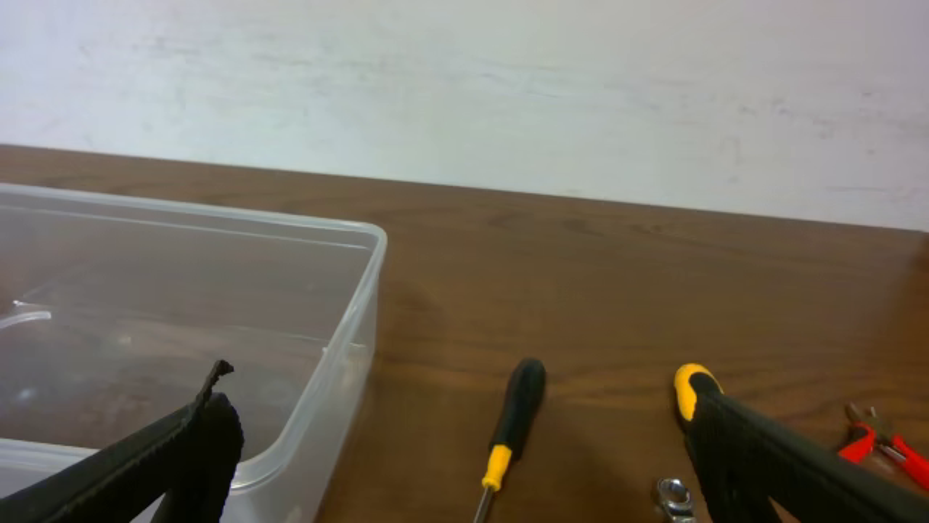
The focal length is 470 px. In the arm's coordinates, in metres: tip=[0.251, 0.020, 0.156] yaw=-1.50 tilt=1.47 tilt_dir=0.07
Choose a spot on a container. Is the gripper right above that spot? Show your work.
Container: pixel (153, 285)
Spot straight below the gripper: below the image
Offset right in the image ≈ -0.229 m
Offset up in the image ≈ 0.230 m
Image right, in the arm's axes = (cos(yaw), sin(yaw)) = (cos(-1.50), sin(-1.50)) = (0.071, -0.997)
Image up, in the arm's axes = (-sin(yaw), cos(yaw)) = (0.997, 0.071)
Move = offset right × image right + offset up × image up = -0.229 × (0.071, -0.997) + 0.230 × (0.997, 0.071) = (0.213, 0.245) m
Goal = tip + move = (0.251, 0.020) + (0.213, 0.245) = (0.464, 0.265) m
Distance to move = √(0.213² + 0.245²) = 0.325 m
Lined up (within 0.02 m)? 0.325 ≥ 0.02, so no
